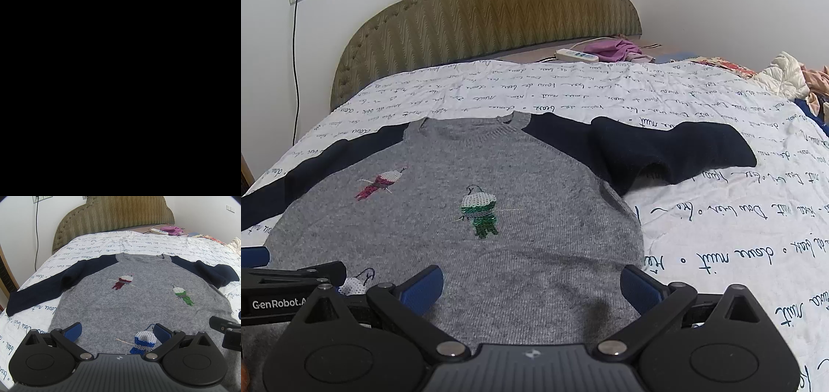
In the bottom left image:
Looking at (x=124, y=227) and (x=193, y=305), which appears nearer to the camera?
(x=193, y=305)

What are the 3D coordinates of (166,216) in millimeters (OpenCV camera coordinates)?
(818, -1395, 1442)

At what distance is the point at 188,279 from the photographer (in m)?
0.285

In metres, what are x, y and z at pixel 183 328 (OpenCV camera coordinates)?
(0.117, 0.057, 0.173)

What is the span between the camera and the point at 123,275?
0.308m

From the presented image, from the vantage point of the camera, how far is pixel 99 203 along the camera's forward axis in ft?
2.550

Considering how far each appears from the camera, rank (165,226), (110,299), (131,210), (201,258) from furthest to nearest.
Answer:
(165,226) → (131,210) → (201,258) → (110,299)

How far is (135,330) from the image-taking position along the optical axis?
18.4cm

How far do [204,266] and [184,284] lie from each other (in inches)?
5.69

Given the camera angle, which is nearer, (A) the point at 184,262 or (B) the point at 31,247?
(A) the point at 184,262

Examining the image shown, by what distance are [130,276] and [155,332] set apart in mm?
200

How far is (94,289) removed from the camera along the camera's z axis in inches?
10.60

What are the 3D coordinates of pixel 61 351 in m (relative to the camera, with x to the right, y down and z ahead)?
(-0.037, 0.035, 0.060)

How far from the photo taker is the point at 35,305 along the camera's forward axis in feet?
0.796

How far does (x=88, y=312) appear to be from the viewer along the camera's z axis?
0.712 ft

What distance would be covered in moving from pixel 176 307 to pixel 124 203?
1.264 m

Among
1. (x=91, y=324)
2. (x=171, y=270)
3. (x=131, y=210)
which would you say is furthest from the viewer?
(x=131, y=210)

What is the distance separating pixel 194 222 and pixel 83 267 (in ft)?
7.284

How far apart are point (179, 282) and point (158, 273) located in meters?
0.066

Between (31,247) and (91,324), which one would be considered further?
(31,247)

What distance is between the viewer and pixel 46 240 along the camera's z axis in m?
0.704

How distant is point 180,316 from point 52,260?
0.544m

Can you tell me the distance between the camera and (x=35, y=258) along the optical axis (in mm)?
706
